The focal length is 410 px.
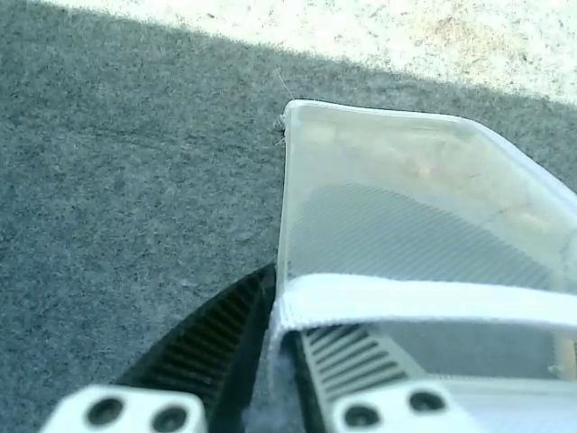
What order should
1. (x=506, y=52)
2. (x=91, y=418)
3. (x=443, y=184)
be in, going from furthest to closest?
1. (x=506, y=52)
2. (x=443, y=184)
3. (x=91, y=418)

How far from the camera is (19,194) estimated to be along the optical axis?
0.286m

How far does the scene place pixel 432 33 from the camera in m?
0.281

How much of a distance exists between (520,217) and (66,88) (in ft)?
1.012

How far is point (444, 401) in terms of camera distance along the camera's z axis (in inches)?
2.83

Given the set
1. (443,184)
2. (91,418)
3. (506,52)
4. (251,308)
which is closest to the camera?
(91,418)

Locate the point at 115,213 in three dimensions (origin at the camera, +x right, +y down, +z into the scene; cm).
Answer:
(-11.9, -0.2, 28.3)

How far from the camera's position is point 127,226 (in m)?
0.283

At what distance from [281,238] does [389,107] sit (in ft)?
0.380

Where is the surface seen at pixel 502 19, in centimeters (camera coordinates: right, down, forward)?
(14.8, -13.5, 28.0)

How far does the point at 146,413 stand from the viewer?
2.84 inches

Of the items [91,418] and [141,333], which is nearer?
[91,418]

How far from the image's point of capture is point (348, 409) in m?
0.071

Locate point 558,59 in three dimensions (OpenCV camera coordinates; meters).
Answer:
(0.185, -0.107, 0.278)

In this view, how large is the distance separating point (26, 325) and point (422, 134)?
11.77 inches

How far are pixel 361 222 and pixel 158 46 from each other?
186mm

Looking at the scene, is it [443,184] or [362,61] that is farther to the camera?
[362,61]

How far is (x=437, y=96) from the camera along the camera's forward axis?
0.916 ft

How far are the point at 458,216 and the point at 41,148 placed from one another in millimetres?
283

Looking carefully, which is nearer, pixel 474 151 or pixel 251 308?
pixel 251 308

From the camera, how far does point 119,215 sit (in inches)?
11.15

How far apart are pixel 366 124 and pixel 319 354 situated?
0.671 feet

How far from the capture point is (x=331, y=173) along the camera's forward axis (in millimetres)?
259
